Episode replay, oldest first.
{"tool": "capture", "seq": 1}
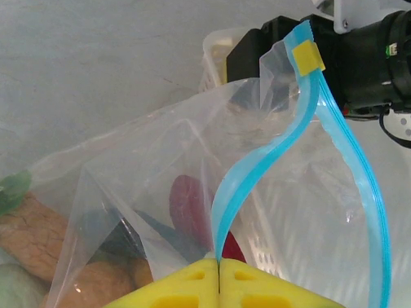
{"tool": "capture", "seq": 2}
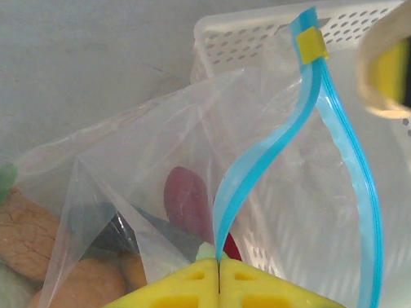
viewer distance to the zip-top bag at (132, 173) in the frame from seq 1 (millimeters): 314
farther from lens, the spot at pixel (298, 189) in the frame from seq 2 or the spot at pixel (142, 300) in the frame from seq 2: spot at pixel (298, 189) in the frame from seq 2
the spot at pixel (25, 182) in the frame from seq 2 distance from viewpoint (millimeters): 283
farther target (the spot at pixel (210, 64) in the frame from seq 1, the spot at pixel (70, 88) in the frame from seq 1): spot at pixel (70, 88) in the frame from seq 1
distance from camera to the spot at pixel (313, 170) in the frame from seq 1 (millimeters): 362
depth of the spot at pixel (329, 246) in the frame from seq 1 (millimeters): 342
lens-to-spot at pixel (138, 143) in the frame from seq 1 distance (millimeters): 324
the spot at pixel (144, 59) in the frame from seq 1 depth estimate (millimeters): 361
